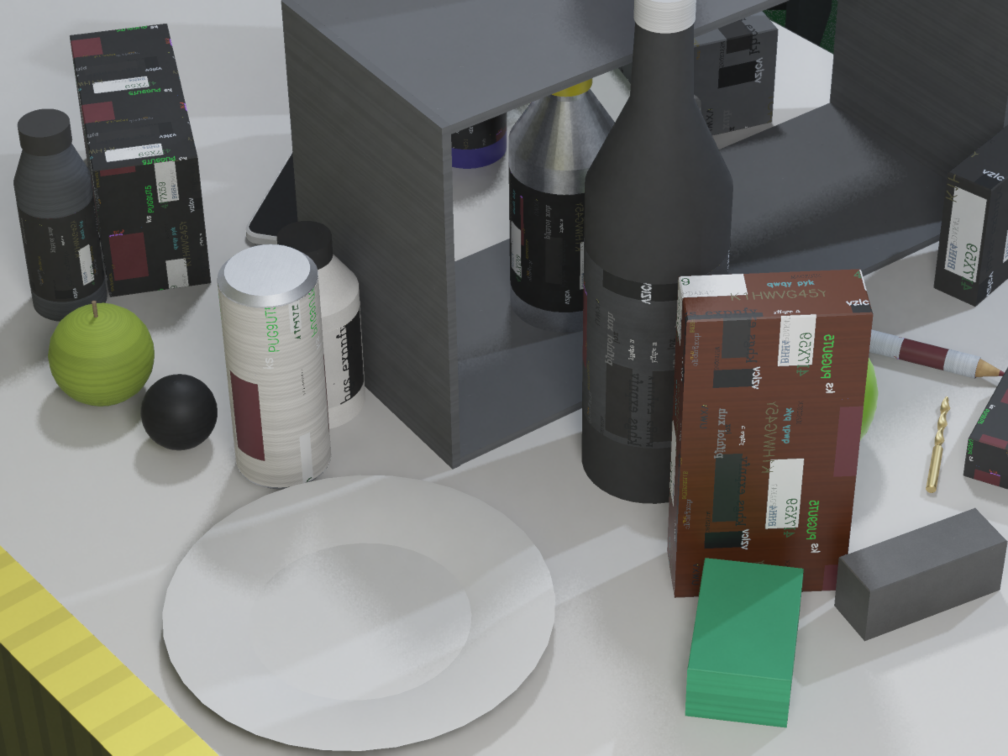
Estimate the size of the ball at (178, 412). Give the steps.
Actual size ≈ 4.2 cm
Edges: (140, 412), (217, 412)
Size in pixels = 217 - 140 = 77 px
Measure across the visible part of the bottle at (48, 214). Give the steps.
Actual size ≈ 4.4 cm
Edges: (19, 219), (95, 208)
Size in pixels = √((95 - 19)² + (219 - 208)²) = 77 px
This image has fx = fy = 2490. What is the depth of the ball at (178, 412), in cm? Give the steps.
Depth = focal length × actual size / size in pixels = 2490 × 4.2 / 77 = 135.8 cm
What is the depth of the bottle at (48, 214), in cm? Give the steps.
Depth = focal length × actual size / size in pixels = 2490 × 4.4 / 77 = 142.3 cm
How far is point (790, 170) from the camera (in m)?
1.601
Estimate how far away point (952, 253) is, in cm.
148.7
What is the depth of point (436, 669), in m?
1.261
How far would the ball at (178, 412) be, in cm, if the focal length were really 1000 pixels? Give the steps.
Depth = focal length × actual size / size in pixels = 1000 × 4.2 / 77 = 54.5 cm
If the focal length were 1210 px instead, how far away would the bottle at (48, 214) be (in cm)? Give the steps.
Depth = focal length × actual size / size in pixels = 1210 × 4.4 / 77 = 69.1 cm
